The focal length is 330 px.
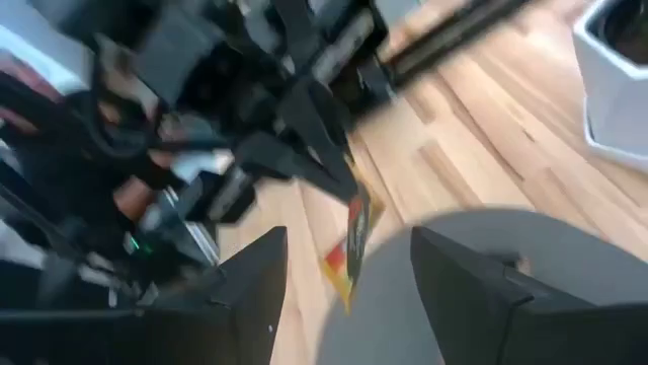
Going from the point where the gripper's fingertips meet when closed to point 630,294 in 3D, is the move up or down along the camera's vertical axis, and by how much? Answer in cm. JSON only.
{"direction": "down", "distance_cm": 7.7}

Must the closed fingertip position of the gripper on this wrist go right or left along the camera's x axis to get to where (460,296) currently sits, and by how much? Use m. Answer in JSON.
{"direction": "right", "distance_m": 0.022}

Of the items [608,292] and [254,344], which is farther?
[608,292]

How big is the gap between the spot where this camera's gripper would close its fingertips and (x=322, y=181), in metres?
0.083

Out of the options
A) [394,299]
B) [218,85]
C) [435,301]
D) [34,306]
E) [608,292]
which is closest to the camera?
[435,301]

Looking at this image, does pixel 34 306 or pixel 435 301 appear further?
pixel 34 306

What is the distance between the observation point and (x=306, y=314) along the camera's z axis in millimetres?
449

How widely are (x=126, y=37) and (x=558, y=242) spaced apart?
40.9 cm

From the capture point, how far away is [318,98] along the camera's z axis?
197 millimetres

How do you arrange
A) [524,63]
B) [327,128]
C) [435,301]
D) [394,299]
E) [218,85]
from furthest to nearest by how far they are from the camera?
[524,63]
[394,299]
[327,128]
[218,85]
[435,301]

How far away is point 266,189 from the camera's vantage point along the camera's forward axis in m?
0.633

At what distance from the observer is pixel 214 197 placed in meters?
0.225

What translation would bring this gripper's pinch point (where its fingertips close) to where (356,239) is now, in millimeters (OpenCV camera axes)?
(7, 9, 57)

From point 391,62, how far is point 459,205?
305mm

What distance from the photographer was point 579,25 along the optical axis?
279 millimetres

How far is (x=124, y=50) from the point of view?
0.197 metres

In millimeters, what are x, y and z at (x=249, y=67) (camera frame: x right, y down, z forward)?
(-44, -72, 201)

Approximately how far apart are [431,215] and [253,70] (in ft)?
1.006

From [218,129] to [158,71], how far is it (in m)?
0.052

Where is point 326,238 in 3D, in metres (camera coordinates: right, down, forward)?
(0.008, 0.082, 0.494)

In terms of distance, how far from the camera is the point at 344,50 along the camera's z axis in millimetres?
204

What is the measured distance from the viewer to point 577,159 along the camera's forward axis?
1.174ft

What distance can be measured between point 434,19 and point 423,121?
229 mm

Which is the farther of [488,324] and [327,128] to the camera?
[327,128]

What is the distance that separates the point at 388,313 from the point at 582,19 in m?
0.347

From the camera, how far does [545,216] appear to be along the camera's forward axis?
0.347m

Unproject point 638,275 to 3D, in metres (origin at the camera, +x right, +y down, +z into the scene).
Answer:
(0.279, 0.080, 0.286)
